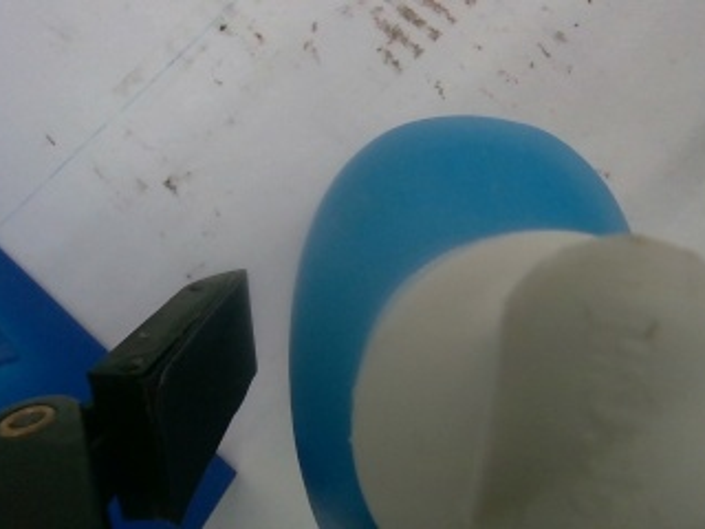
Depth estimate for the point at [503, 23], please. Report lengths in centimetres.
Depth: 22 centimetres.
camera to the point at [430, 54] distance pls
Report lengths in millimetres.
Roughly 220 millimetres.
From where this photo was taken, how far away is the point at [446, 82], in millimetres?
That's 220 millimetres.
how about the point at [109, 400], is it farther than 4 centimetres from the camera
yes
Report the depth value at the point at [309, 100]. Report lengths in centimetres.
Maybe 22 centimetres.
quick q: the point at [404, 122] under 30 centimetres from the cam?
yes
